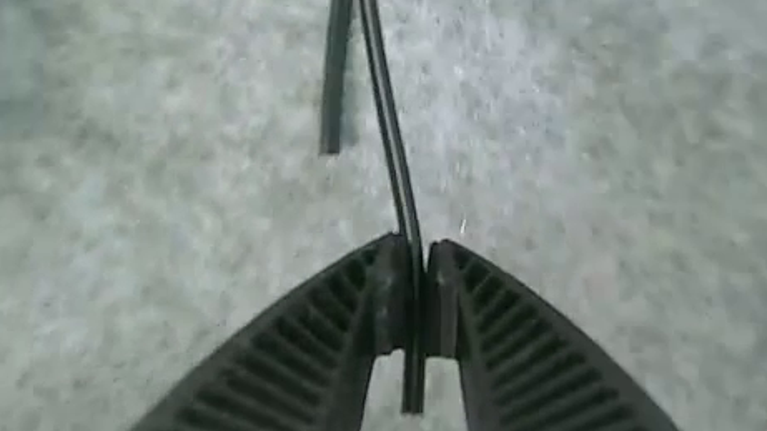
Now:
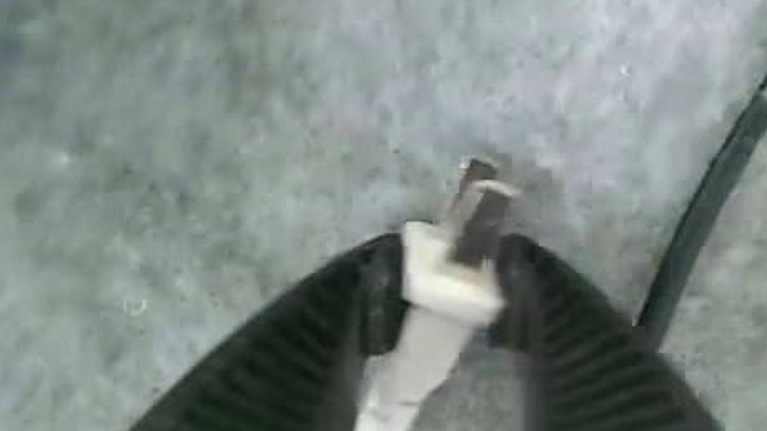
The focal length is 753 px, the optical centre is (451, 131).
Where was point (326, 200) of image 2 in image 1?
[127, 80]
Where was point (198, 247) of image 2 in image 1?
[64, 134]
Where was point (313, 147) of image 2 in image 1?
[105, 50]
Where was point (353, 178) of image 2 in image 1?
[137, 62]
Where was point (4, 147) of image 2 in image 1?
out of view
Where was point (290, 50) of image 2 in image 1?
out of view
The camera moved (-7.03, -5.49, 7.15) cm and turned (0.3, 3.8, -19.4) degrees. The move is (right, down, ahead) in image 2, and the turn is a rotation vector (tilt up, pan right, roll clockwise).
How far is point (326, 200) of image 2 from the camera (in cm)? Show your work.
Same point in image 1: (127, 80)
Lens distortion: small
Without the rotation = (127, 80) rotated by (-0.3, -3.8, 19.4) degrees = (103, -34)
Disparity in y = -34 - 200 = -234 px
Pixels from centre = -34 - 131 = -165 px
Depth = (focal length × move down - pixels from centre × move ahead) / disparity = (753 × (-5.49) - (-165) × 7.15) / (-234) = (-4133.97 - (-1179.75)) / (-234) = -2954.22 / (-234) = 12.6 cm
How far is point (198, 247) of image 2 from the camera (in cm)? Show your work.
Same point in image 1: (64, 134)
Lens distortion: small
Without the rotation = (64, 134) rotated by (-0.3, -3.8, 19.4) degrees = (21, -4)
Disparity in y = -4 - 247 = -251 px
Pixels from centre = -4 - 131 = -135 px
Depth = (focal length × move down - pixels from centre × move ahead) / disparity = (753 × (-5.49) - (-135) × 7.15) / (-251) = (-4133.97 - (-965.25)) / (-251) = -3168.72 / (-251) = 12.6 cm
